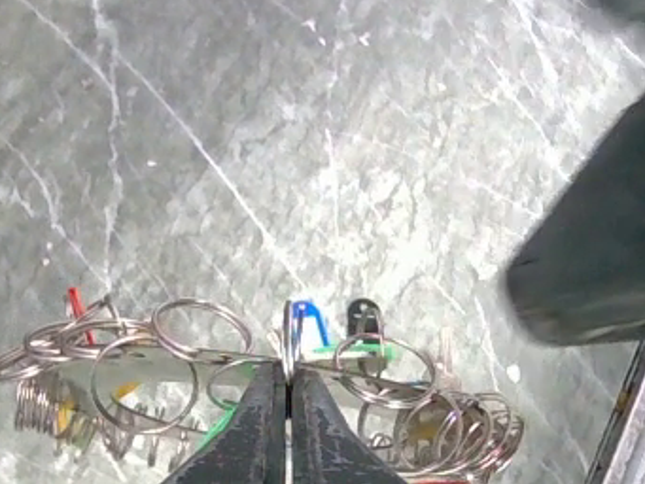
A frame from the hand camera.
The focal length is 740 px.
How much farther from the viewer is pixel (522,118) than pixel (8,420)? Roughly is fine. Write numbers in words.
seventeen centimetres
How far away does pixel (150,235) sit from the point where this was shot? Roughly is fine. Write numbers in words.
forty-six centimetres
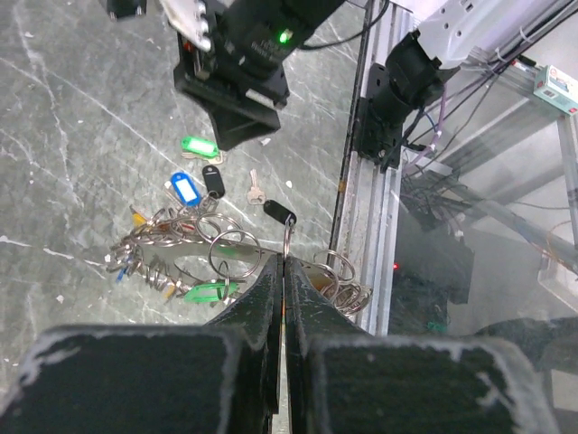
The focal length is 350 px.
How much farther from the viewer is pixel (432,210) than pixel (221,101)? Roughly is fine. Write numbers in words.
twenty-nine centimetres
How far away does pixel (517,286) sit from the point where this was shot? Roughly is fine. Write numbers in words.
fifty-eight centimetres
